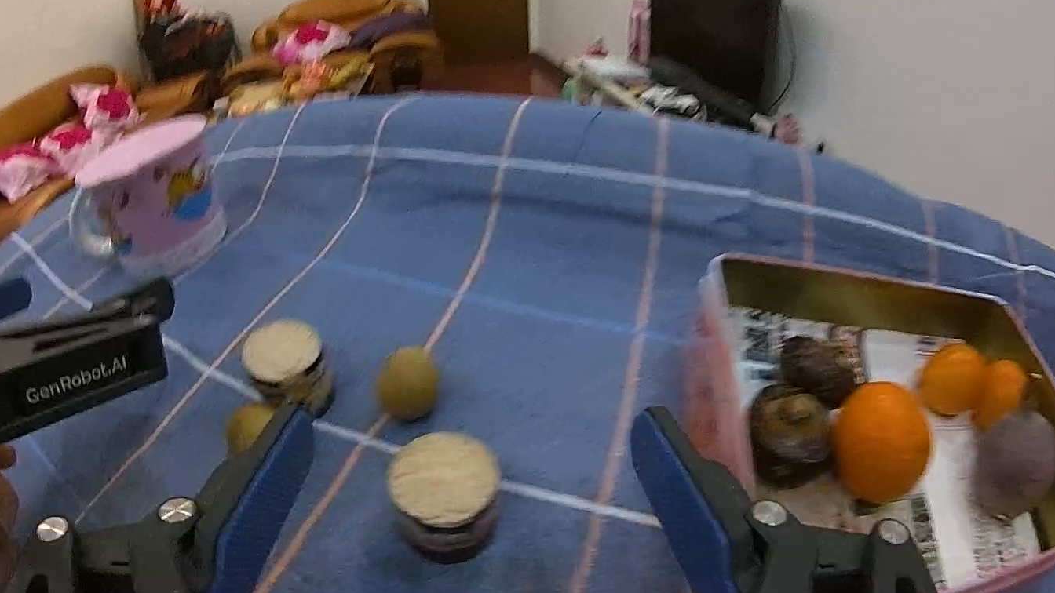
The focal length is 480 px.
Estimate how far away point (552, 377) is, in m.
0.197
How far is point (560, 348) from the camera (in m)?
0.209
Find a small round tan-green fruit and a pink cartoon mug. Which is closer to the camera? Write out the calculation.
Small round tan-green fruit: at (409, 373), depth ≈ 17.7 cm
Pink cartoon mug: at (147, 207), depth ≈ 24.7 cm
Comparison: 17.7 < 24.7
Closer to the camera: small round tan-green fruit
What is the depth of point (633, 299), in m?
0.230
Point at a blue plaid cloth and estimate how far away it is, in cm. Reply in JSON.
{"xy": [544, 242], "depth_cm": 25.7}
